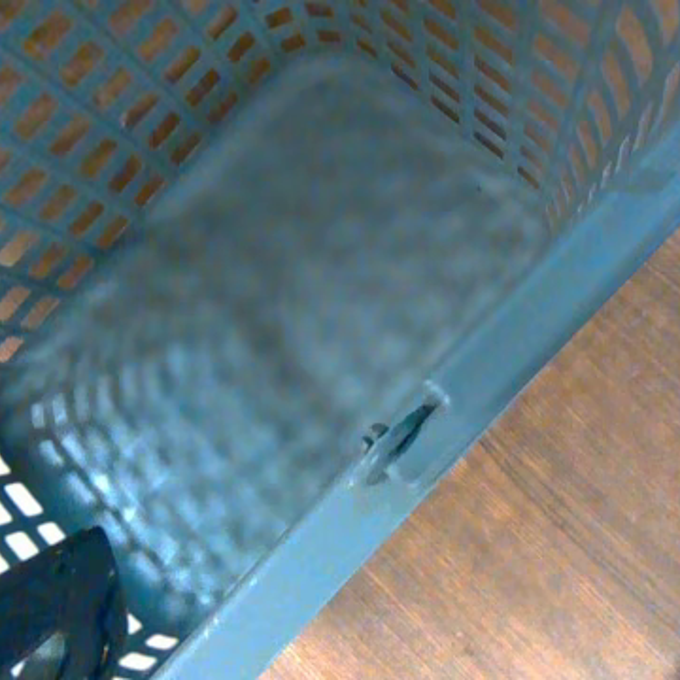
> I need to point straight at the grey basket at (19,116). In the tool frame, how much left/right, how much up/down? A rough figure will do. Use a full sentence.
It's 193 mm left and 41 mm up in the gripper's frame.
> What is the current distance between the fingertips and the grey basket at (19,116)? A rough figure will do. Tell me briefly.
Distance from the fingertips to the grey basket: 308 mm.
